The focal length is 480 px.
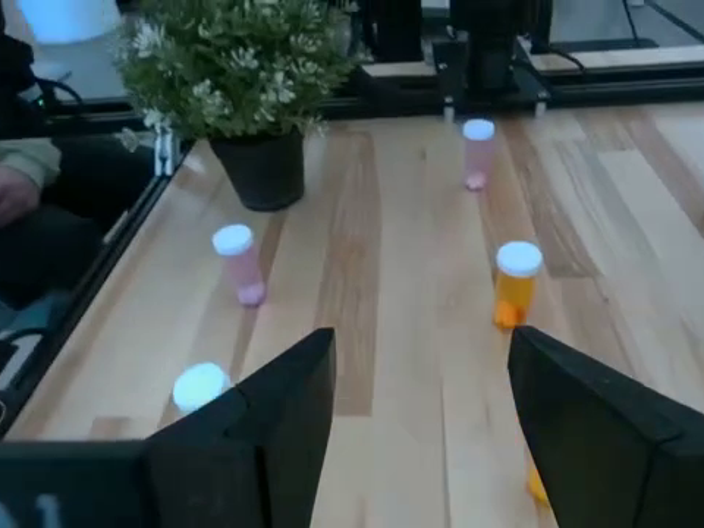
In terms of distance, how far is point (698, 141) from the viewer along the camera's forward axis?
0.469 metres

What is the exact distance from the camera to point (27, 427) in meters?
0.314

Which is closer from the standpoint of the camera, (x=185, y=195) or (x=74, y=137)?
(x=185, y=195)

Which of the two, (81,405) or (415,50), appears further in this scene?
(415,50)

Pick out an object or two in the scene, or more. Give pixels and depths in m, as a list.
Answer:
- orange bottle (517, 283): 0.289 m

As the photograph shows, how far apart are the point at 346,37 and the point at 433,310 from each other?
0.231m

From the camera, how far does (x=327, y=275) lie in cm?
38.7

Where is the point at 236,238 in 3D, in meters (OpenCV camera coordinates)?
(-0.079, -0.018, 0.335)

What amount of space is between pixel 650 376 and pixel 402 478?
16.7 cm

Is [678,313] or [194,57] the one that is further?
[194,57]

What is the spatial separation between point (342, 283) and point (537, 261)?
15.3 cm

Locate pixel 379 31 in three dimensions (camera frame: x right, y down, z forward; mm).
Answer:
(55, -454, 927)

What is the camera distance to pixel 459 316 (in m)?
0.338

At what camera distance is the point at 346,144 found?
54.6 cm

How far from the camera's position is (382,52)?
0.943 metres

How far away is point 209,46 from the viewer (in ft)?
1.142

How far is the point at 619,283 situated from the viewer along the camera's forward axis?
340mm

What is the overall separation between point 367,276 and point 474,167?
0.154 meters
